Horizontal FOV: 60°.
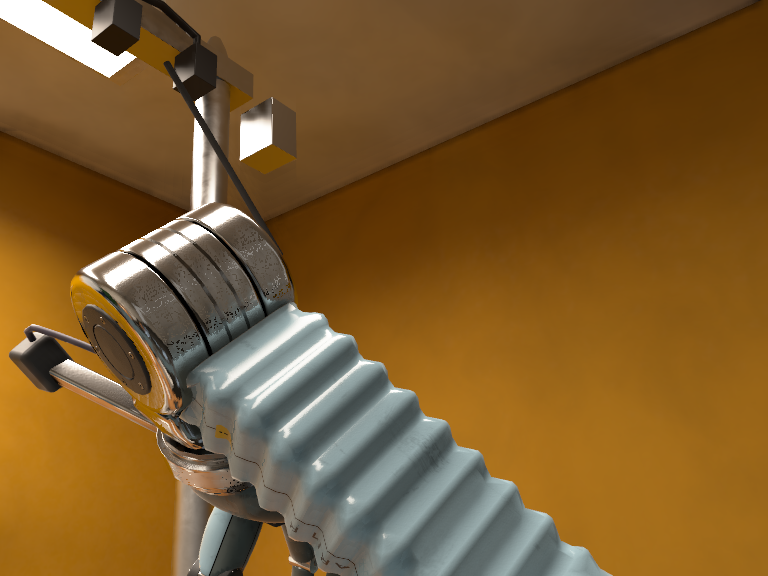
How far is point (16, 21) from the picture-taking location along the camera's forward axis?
7.804 ft

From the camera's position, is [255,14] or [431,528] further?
[255,14]

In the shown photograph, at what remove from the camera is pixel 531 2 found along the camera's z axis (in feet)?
8.454

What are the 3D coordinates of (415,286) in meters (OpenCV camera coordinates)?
(0.155, -0.007, 3.291)

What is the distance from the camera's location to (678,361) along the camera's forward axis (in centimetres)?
246.7

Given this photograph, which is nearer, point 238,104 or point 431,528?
point 431,528

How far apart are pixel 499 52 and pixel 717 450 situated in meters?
1.773

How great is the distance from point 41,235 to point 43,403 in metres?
0.793

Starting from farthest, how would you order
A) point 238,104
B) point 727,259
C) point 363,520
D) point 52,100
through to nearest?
1. point 52,100
2. point 727,259
3. point 238,104
4. point 363,520

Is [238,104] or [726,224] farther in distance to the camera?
[726,224]

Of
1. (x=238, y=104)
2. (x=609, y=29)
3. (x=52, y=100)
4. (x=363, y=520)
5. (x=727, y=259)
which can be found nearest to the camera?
(x=363, y=520)

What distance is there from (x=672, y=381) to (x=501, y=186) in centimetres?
118.3

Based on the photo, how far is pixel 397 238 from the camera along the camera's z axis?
3.442 metres

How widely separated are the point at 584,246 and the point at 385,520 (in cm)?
273.8

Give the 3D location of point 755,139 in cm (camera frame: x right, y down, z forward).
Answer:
(139.7, -55.8, 251.1)

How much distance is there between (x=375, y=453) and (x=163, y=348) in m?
0.083

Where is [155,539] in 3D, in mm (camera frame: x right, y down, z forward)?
(-1100, 1210, 3213)

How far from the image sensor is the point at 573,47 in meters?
2.827

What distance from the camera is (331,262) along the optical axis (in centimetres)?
368.3

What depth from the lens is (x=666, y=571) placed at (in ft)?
7.580

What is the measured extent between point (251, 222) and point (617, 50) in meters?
2.968

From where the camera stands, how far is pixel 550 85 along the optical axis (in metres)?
3.055

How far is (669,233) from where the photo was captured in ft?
8.567
